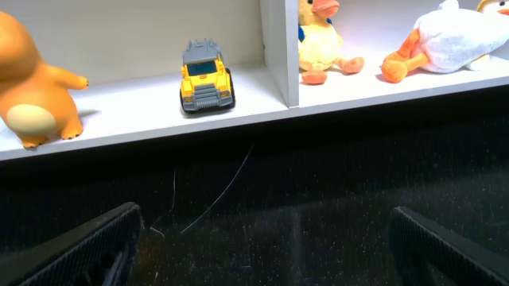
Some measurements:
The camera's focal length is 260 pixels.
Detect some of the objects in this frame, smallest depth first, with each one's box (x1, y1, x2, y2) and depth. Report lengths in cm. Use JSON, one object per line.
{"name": "orange dinosaur figurine", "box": [0, 12, 88, 149], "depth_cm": 26.4}
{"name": "yellow toy truck", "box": [180, 39, 235, 114], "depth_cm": 28.7}
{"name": "white plush duck", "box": [382, 0, 509, 83], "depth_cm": 30.3}
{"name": "yellow plush duck", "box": [298, 0, 364, 84], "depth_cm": 34.8}

